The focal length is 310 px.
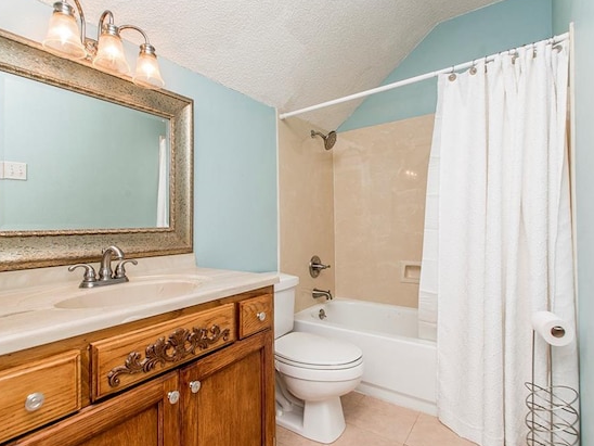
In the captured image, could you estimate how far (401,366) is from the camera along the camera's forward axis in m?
1.83

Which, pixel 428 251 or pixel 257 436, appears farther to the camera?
pixel 428 251

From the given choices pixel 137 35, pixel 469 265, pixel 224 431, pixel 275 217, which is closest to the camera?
pixel 224 431

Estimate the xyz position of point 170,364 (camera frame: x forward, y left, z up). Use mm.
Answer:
(858, 355, -395)

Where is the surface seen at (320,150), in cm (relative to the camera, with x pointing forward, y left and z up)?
(264, -19, 62)

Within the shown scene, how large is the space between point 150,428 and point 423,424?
1471 millimetres

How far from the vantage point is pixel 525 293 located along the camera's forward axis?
4.92 feet

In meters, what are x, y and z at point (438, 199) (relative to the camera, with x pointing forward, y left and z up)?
(1.76, -0.78, 0.13)

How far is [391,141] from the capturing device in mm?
2530

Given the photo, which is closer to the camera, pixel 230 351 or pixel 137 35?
pixel 230 351

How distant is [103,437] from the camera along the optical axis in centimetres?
72

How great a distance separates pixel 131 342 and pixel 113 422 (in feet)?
0.60

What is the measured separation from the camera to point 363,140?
267 centimetres

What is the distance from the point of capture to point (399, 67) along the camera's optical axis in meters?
2.59

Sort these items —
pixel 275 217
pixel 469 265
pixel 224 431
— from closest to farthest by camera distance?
pixel 224 431 → pixel 469 265 → pixel 275 217

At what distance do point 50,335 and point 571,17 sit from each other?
2138 millimetres

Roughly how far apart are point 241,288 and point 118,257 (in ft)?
1.60

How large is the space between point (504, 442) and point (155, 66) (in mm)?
2280

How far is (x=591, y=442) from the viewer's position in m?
1.13

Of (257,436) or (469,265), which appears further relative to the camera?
(469,265)

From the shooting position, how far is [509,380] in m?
1.47

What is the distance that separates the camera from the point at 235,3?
139 centimetres

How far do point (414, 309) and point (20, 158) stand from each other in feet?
8.02
